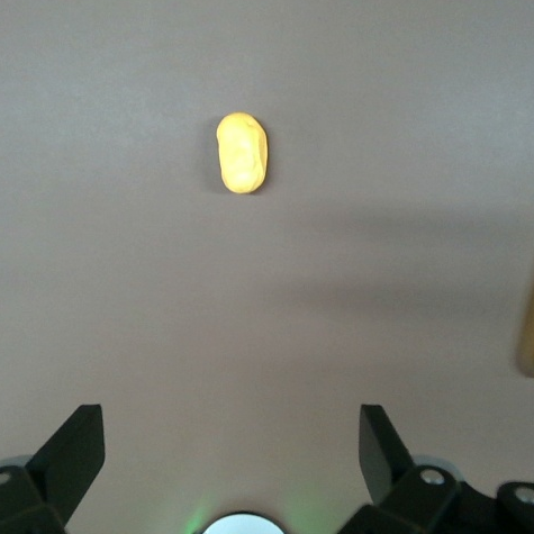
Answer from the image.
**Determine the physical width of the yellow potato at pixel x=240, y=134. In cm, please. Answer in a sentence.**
For the yellow potato at pixel x=240, y=134, the width is 5.5 cm.

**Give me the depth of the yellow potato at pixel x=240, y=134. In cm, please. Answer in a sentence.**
From the viewpoint of this photo, the yellow potato at pixel x=240, y=134 is 48.7 cm away.

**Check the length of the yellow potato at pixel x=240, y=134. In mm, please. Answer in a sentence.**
At full length, the yellow potato at pixel x=240, y=134 measures close to 89 mm.

